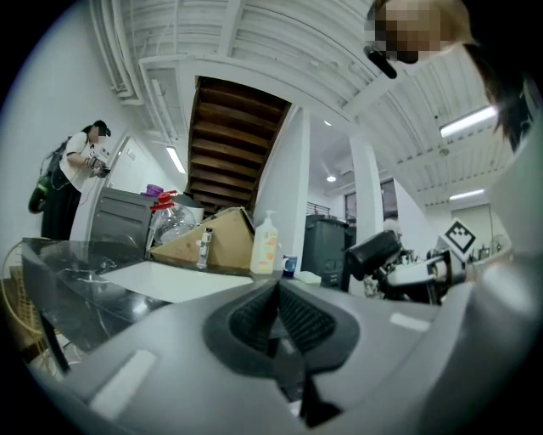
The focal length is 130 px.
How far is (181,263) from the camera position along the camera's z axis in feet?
1.513

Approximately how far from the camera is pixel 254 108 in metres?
1.458

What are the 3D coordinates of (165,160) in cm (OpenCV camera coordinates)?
(-287.8, -151.0, 264.7)

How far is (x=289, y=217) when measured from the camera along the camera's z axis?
1.156 m

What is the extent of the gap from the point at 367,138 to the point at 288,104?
4.102 ft

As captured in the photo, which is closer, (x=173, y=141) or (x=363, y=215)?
(x=363, y=215)

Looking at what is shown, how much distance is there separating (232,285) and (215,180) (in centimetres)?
223.5

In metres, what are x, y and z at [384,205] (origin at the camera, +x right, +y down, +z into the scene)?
(3.874, -0.405, 3.649)

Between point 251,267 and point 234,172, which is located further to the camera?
point 234,172

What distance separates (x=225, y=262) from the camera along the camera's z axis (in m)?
0.600

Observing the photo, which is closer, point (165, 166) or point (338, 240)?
point (338, 240)

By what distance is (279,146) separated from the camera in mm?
1976

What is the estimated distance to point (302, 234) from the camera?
1043 millimetres

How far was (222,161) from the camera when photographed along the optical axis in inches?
80.20

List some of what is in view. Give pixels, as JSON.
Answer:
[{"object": "dryer", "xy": [373, 252]}, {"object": "person", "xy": [76, 178]}]

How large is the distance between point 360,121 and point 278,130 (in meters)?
1.330

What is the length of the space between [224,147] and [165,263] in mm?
1971

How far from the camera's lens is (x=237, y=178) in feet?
7.743
